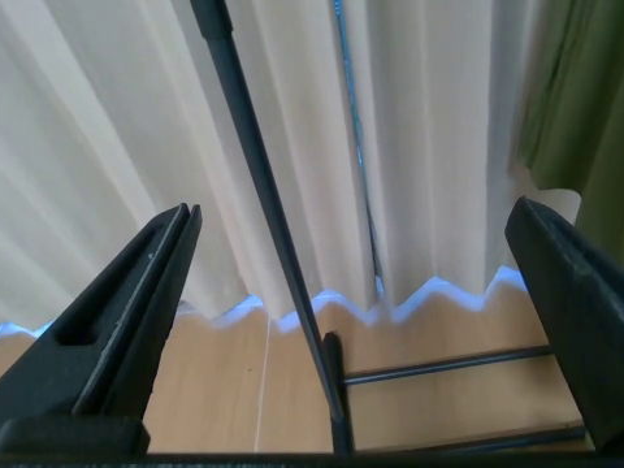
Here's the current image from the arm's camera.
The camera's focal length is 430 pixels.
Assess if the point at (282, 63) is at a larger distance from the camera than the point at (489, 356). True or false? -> False.
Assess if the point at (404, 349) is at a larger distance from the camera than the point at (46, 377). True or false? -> True.
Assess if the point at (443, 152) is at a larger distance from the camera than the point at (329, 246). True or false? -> False.
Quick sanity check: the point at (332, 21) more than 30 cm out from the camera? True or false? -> True.
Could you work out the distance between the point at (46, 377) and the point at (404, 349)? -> 91.2 cm.
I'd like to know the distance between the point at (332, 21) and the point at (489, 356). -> 71.5 cm.
